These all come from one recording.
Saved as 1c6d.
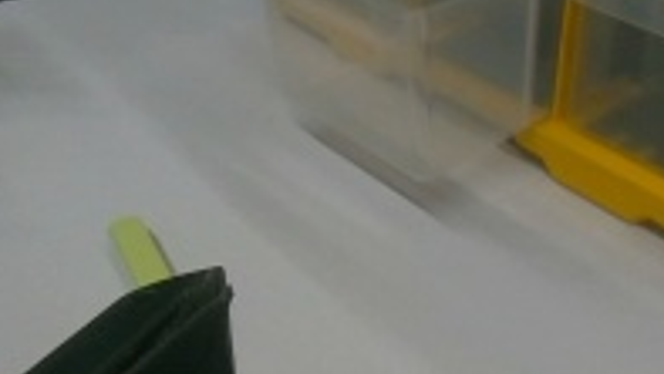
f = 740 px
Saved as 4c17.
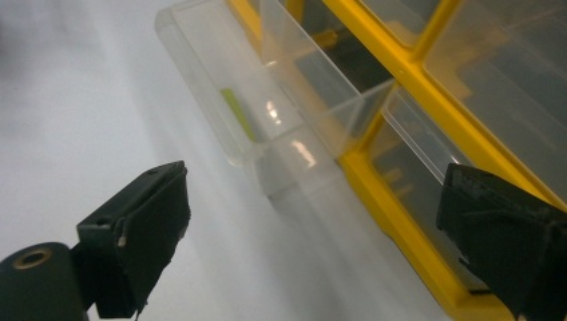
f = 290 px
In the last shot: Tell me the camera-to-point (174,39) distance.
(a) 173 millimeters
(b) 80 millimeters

(a) 173 millimeters

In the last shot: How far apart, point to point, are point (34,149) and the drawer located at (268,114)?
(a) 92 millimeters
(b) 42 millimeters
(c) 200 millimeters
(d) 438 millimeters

(c) 200 millimeters

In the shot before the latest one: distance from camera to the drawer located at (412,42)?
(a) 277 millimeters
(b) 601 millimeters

(a) 277 millimeters

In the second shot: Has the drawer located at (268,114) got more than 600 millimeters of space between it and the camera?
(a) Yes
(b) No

(b) No

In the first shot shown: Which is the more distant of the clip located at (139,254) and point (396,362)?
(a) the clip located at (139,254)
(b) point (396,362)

(a) the clip located at (139,254)

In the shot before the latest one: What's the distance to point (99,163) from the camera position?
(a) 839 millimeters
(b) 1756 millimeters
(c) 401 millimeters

(c) 401 millimeters

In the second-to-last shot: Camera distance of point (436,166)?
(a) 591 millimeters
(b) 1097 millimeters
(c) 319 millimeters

(c) 319 millimeters

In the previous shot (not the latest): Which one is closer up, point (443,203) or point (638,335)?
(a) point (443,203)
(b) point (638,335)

(b) point (638,335)

